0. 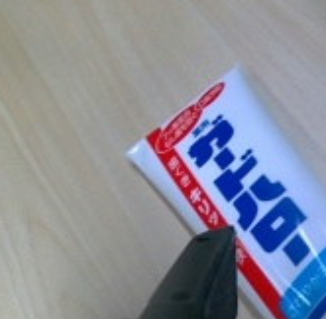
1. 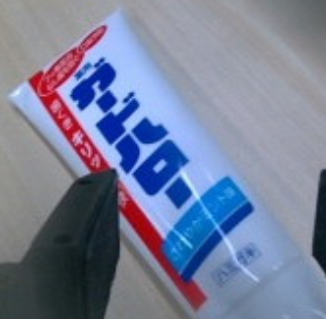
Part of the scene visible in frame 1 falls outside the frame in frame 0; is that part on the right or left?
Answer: right
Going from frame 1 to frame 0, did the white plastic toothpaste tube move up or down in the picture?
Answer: down
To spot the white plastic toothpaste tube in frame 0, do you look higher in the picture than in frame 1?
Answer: no
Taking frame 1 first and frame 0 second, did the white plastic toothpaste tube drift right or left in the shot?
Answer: right
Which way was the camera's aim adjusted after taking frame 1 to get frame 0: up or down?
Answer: up
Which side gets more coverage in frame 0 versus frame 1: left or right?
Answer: left
